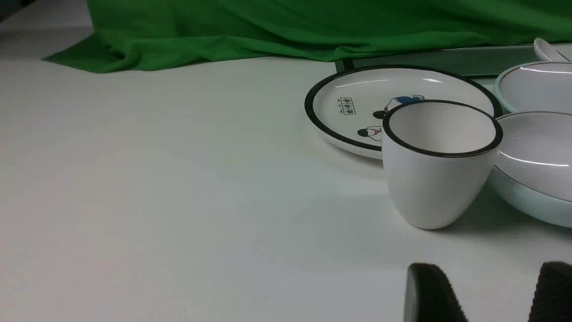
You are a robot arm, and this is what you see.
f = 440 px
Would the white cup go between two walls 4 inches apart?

yes

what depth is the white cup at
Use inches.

12.9 inches

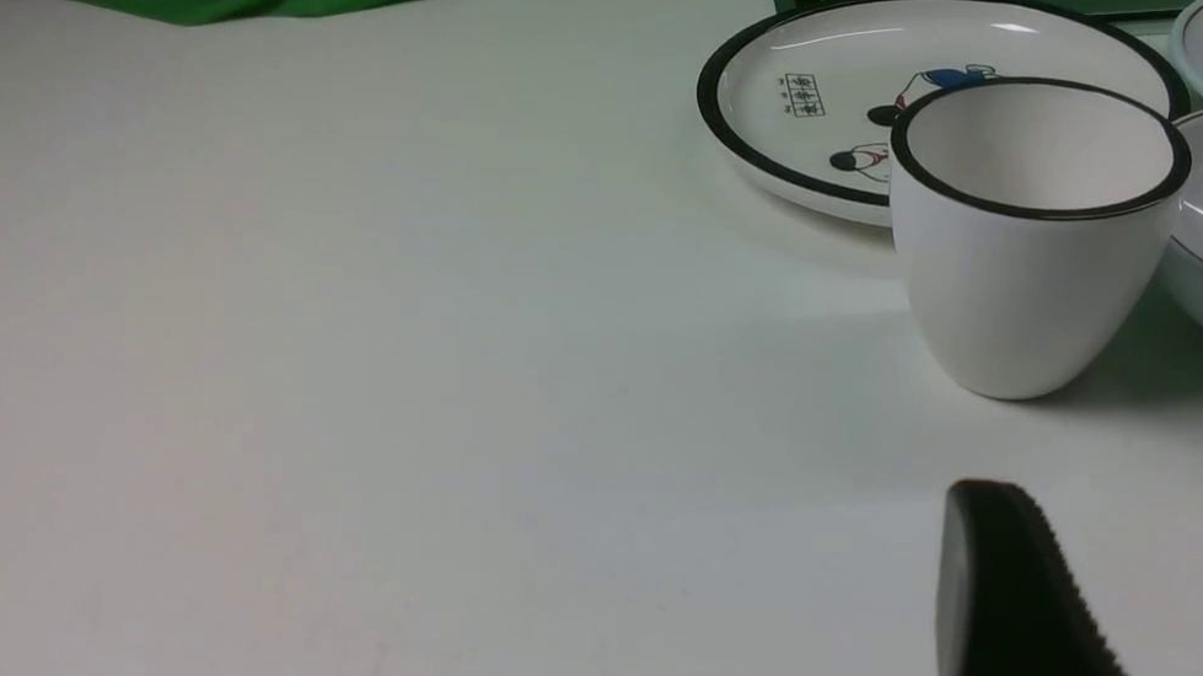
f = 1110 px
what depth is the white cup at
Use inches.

12.9 inches

